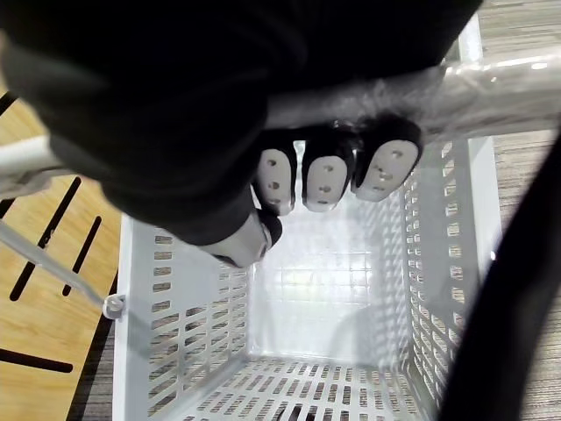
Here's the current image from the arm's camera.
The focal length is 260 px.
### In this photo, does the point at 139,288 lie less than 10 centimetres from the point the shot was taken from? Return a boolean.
False

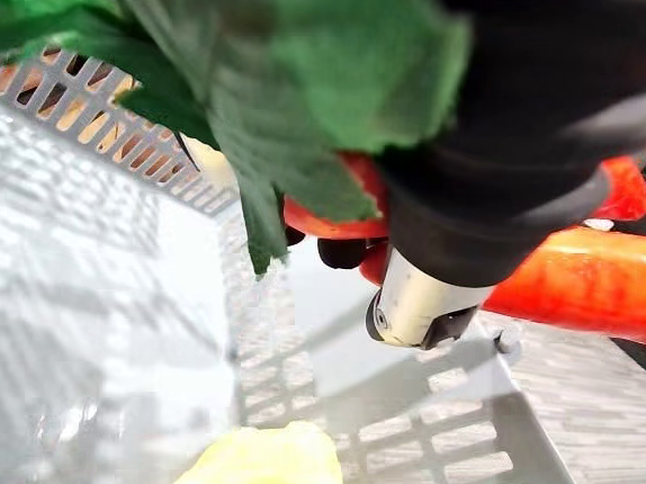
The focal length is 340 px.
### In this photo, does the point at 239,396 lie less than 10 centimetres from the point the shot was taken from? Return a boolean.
False

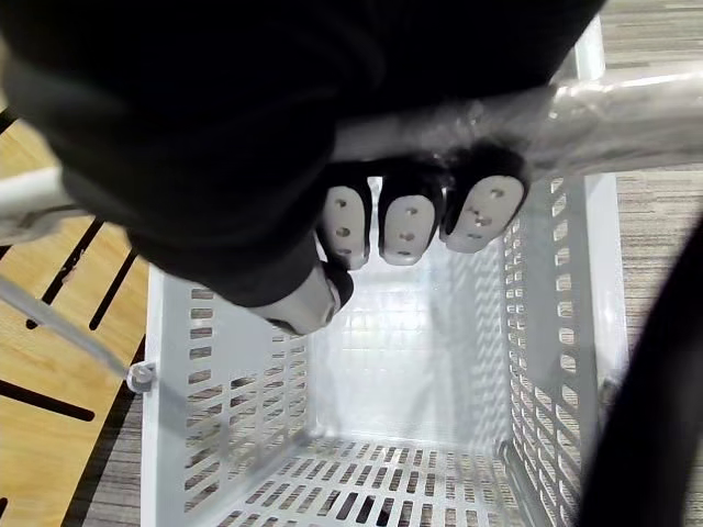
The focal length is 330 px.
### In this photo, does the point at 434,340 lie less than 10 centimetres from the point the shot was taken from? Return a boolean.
False

